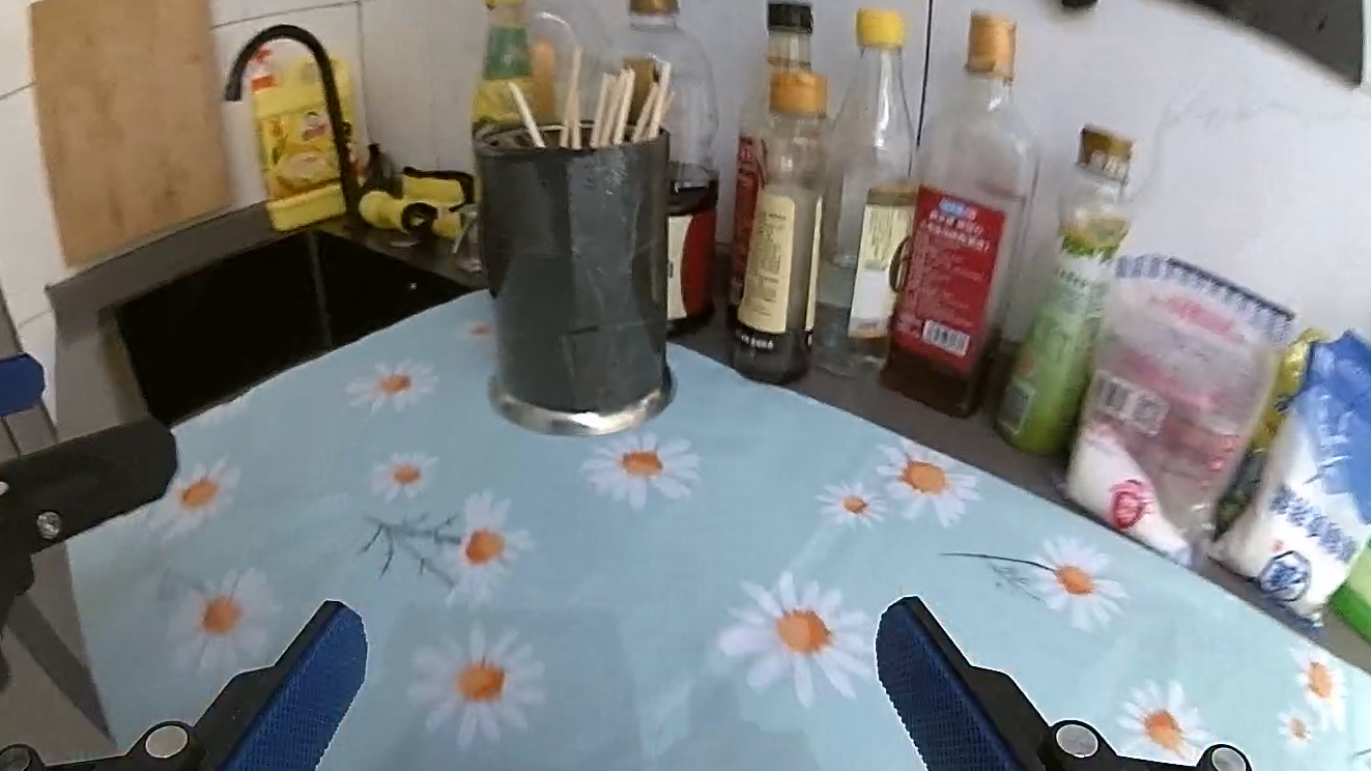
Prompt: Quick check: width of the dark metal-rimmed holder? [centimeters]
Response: 9.9 cm

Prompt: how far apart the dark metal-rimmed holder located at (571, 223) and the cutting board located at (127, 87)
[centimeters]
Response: 69.9 cm

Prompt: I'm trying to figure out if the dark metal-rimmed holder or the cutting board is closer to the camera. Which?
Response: the dark metal-rimmed holder

